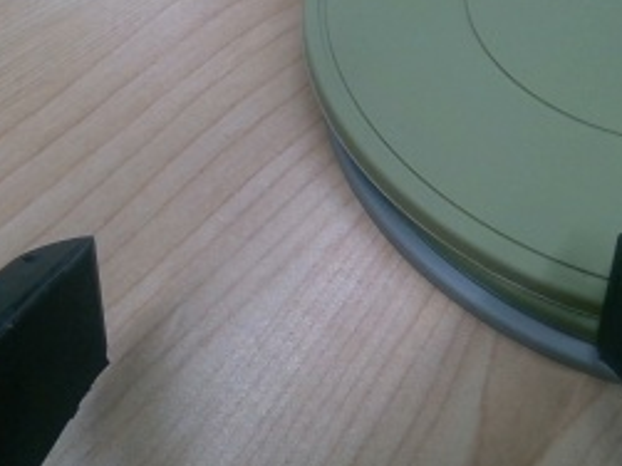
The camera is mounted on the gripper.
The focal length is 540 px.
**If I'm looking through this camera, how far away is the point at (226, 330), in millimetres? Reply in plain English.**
From where the picture was taken, the point at (226, 330) is about 109 millimeters away.

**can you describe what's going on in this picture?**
a close-up looks down on a pale wooden surface with visible grain. a round green object with a grey rim underneath sits at the upper right, partly out of frame. dark gripper fingers poke in at the left and right edges.

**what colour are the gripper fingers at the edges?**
black or very dark

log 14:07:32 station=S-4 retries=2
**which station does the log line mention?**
station S-4

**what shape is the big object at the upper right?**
it's round, like a flat disc, with part of it cut off by the frame.

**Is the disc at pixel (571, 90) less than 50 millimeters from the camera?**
No

